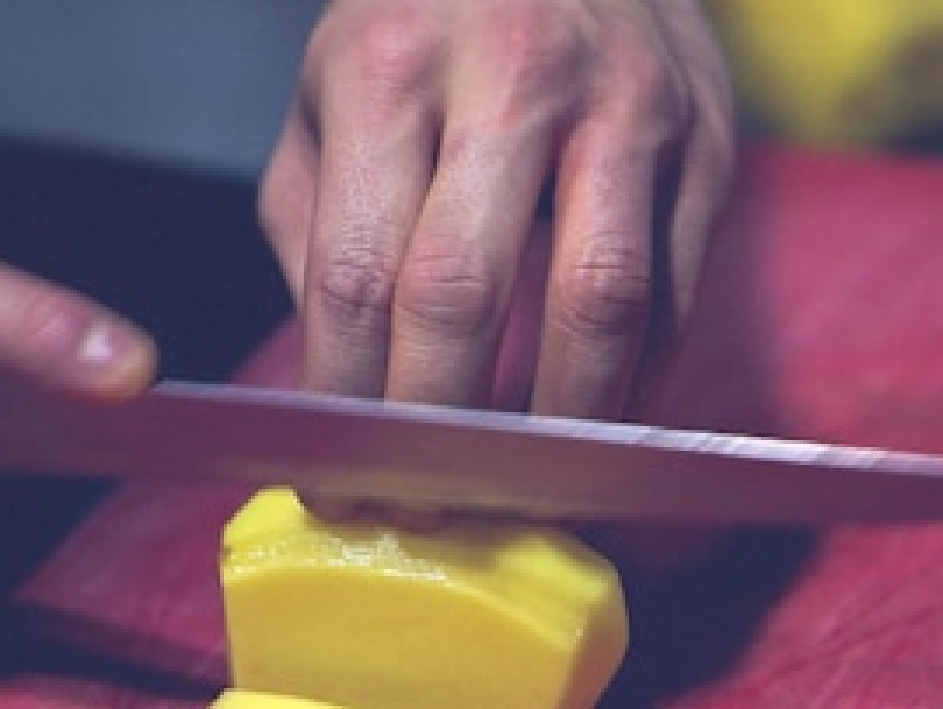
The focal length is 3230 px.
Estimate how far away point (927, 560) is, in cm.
66.3
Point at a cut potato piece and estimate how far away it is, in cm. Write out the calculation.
Position in the image: (424, 619)
Edge pixels: (221, 585), (623, 651)
Span in pixels = √((623 − 221)² + (651 − 585)²) = 407 px
Actual span ≈ 7.5 cm
Distance = focal length × actual span ÷ span in pixels = 3230 × 7.5 ÷ 407 = 59.5 cm
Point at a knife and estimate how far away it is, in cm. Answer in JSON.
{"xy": [452, 459], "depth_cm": 58.1}
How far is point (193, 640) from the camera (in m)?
0.655
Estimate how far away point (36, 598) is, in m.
0.668
